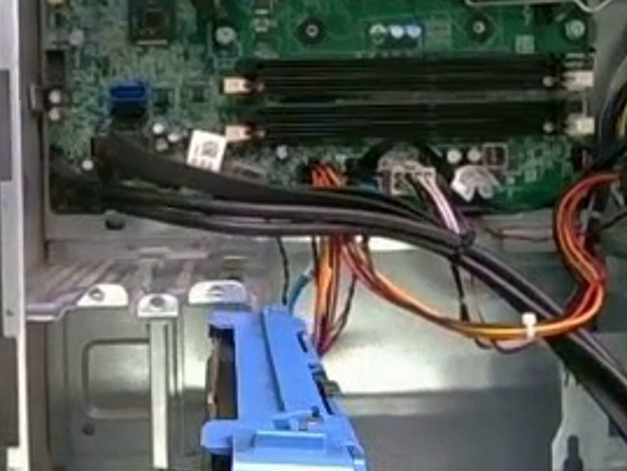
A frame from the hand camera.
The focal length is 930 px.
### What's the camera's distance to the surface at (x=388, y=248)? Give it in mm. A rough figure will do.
About 439 millimetres

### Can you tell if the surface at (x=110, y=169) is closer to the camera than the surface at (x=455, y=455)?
Yep

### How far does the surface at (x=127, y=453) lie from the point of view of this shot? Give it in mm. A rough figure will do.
About 431 millimetres

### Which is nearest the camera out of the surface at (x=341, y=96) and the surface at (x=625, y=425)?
The surface at (x=625, y=425)

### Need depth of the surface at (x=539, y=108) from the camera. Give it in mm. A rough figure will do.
About 415 millimetres

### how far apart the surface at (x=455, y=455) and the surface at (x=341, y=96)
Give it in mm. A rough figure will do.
About 176 millimetres

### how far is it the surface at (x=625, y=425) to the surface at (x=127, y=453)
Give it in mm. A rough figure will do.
About 219 millimetres

